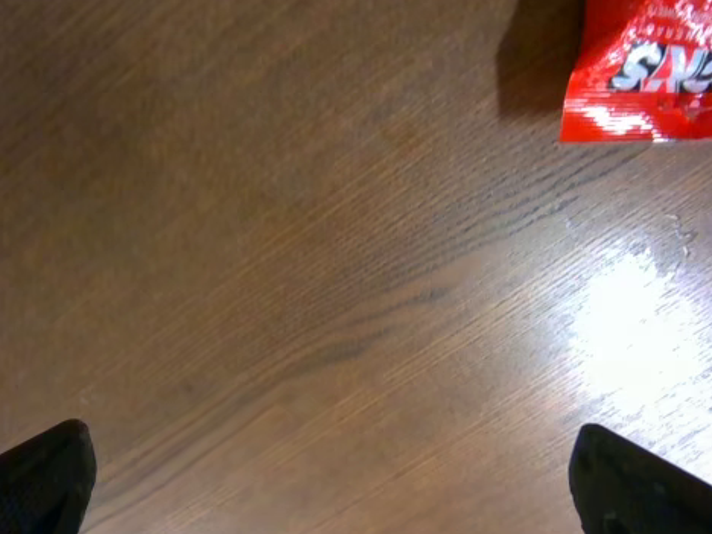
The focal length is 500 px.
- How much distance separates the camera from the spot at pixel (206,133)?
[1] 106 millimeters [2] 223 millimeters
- [2]
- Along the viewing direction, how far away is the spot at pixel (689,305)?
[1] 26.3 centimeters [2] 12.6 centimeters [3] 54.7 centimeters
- [1]
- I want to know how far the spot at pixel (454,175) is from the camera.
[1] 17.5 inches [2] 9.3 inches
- [2]
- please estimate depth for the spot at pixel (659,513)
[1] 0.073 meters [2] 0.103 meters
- [1]
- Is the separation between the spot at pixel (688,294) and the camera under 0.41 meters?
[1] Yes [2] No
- [1]
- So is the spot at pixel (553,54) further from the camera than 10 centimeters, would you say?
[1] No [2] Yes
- [2]
